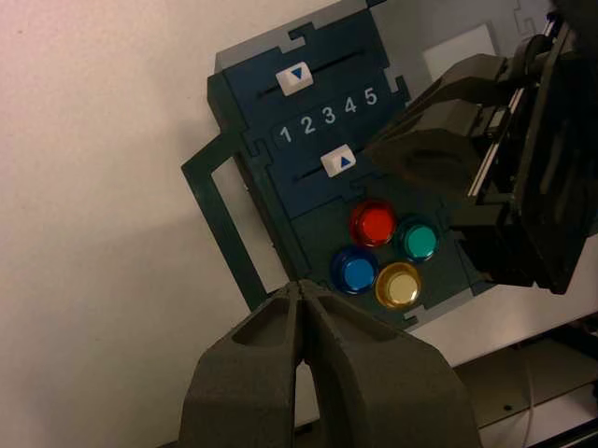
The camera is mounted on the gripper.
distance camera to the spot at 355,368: 78 mm
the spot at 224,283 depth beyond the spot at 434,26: 77 mm
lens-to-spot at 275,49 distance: 244 mm
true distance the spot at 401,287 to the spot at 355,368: 207 mm
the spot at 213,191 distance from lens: 248 mm
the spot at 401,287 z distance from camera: 277 mm
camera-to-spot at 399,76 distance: 265 mm
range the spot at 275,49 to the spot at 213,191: 94 mm
